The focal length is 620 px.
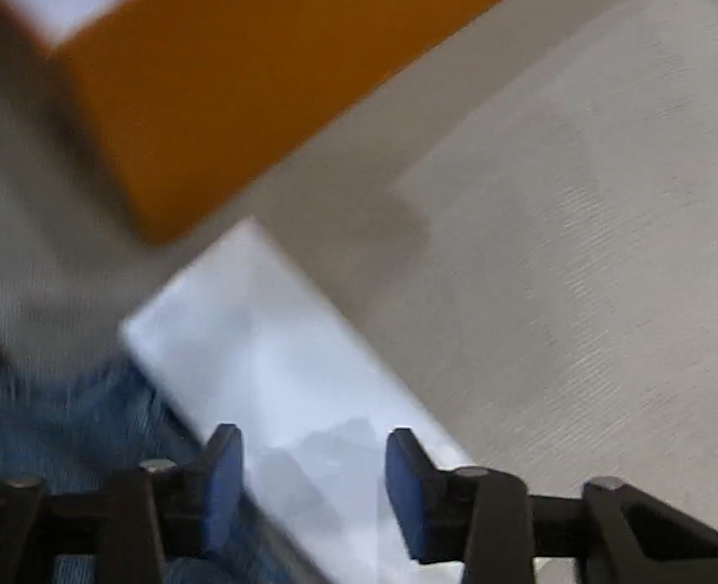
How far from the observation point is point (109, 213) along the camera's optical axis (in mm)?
187

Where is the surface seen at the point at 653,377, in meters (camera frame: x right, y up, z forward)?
(0.101, -0.029, 0.193)

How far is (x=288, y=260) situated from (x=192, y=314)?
3.3 cm

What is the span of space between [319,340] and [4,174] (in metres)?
0.123

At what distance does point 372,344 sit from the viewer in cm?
18.2

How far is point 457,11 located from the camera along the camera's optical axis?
0.206 meters

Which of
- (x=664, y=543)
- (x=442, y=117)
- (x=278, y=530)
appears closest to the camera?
(x=664, y=543)

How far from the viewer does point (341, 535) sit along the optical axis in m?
0.165

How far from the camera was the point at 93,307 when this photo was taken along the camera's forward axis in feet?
0.589

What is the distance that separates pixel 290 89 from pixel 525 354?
0.350 feet

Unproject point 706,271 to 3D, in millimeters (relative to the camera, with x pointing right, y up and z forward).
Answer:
(134, 8, 210)

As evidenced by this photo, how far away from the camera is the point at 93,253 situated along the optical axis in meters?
0.183

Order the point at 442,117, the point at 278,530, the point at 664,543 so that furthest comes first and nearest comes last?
the point at 442,117 > the point at 278,530 > the point at 664,543

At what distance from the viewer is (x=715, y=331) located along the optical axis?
0.203 meters

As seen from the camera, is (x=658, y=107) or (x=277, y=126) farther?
(x=658, y=107)

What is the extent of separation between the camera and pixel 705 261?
0.690ft

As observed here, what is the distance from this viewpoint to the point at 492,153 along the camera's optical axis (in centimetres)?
20.7

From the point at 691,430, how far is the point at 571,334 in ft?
0.194

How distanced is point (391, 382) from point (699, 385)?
0.377 feet

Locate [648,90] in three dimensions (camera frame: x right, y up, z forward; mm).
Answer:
(122, 84, 229)

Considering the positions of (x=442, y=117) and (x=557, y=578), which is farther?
(x=442, y=117)

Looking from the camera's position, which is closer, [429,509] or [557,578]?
[429,509]

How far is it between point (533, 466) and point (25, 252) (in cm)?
17.5
